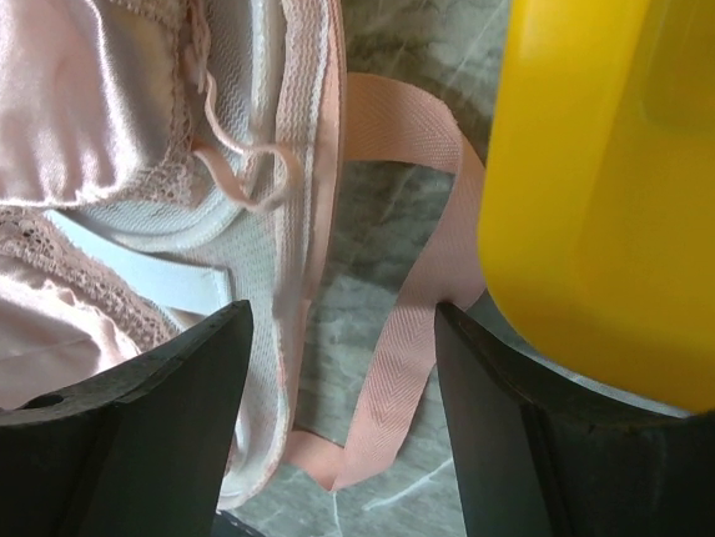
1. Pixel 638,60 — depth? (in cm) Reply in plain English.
From where the picture was taken, pixel 638,60 is about 9.1cm away.
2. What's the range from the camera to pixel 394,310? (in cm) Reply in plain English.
Seen from the camera, pixel 394,310 lies at a depth of 16.1cm.
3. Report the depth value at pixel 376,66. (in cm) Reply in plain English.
From the viewpoint of this photo, pixel 376,66 is 12.1cm away.
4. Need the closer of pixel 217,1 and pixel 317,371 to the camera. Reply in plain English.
When pixel 217,1 and pixel 317,371 are compared by distance to the camera, the closer is pixel 217,1.
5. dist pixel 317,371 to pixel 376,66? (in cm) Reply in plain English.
The actual distance between pixel 317,371 and pixel 376,66 is close to 12.3cm.
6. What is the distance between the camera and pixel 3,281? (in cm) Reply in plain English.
The range from the camera to pixel 3,281 is 18.6cm.
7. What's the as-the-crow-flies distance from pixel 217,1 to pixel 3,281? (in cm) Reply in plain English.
Measured point to point, pixel 217,1 and pixel 3,281 are 14.6cm apart.
